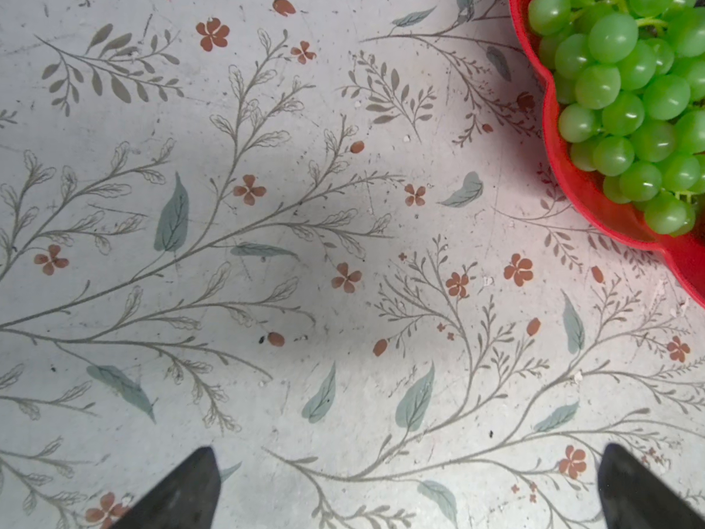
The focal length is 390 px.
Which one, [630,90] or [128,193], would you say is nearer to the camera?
[630,90]

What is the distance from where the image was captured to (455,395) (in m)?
0.20

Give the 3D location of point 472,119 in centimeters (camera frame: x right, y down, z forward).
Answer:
(6.8, -7.7, 21.3)

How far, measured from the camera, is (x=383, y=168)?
0.679 ft

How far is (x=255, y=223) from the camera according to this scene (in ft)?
0.66

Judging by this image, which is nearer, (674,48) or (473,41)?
(674,48)

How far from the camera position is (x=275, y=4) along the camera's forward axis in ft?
0.70

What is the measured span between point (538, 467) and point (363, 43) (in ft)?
0.75

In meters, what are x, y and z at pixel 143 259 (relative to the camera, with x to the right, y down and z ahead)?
(-0.093, -0.003, 0.196)

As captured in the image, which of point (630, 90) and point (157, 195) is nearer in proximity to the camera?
point (630, 90)

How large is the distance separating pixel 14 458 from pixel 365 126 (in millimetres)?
202

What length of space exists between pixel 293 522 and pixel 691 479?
21.0cm

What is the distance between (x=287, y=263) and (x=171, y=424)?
0.08 metres

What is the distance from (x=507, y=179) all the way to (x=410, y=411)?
0.13 m

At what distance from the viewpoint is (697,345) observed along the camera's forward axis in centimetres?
20.6

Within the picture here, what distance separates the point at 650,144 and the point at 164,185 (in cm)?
23.1

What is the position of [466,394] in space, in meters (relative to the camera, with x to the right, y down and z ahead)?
(0.059, 0.061, 0.197)

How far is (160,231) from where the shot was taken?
19.8 cm

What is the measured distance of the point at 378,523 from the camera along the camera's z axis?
188mm

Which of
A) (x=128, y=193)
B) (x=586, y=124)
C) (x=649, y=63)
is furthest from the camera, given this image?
(x=128, y=193)

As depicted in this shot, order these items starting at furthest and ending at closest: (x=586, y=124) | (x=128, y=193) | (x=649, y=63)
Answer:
1. (x=128, y=193)
2. (x=586, y=124)
3. (x=649, y=63)

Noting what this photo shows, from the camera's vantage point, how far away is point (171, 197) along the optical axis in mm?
200

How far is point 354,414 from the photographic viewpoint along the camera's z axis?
193 mm
